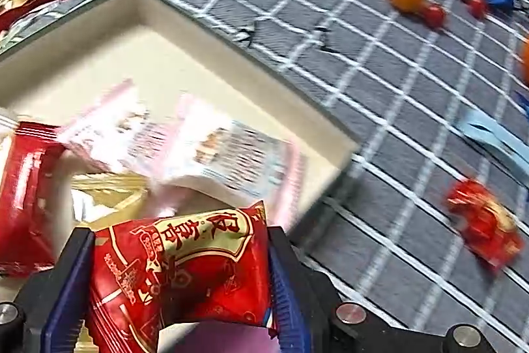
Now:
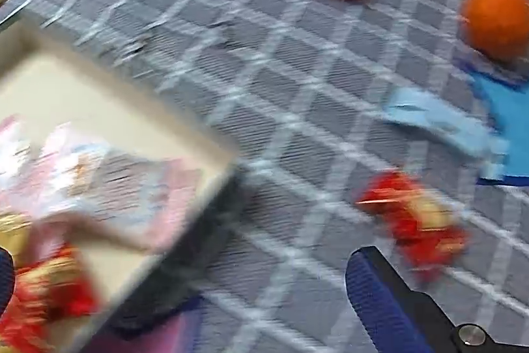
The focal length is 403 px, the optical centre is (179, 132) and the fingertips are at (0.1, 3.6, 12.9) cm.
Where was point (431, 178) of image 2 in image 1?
[495, 190]
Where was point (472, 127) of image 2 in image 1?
[527, 152]
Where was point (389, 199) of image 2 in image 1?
[470, 200]
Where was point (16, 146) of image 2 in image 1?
[132, 109]
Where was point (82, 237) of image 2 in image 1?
[202, 205]
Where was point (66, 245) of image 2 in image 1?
[182, 210]
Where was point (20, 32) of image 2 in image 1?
[133, 0]
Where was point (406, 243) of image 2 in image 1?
[475, 243]
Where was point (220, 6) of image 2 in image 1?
[315, 13]
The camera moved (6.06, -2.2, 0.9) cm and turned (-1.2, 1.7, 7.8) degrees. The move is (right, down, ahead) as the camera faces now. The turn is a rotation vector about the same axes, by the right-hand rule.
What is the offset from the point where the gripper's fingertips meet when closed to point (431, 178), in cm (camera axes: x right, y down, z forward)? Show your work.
Same point in image 1: (495, 190)
Lens distortion: too large to triangulate
Depth ≈ 21.6 cm
Right of the camera ≈ 15.8 cm
Down from the camera ≈ 2.9 cm
From the fingertips = (right, down, depth) - fingertips = (15.8, 2.9, 21.6) - (0.1, 3.6, 12.9) = (15.7, -0.7, 8.7) cm
Between the fingers? no
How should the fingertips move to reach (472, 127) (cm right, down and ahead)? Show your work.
Same point in image 1: (527, 152)
Lens distortion: too large to triangulate
Depth ≈ 22.0 cm
Right of the camera ≈ 19.8 cm
Down from the camera ≈ -0.4 cm
From the fingertips = (right, down, depth) - fingertips = (19.8, -0.4, 22.0) - (0.1, 3.6, 12.9) = (19.7, -4.0, 9.1) cm
Between the fingers? no
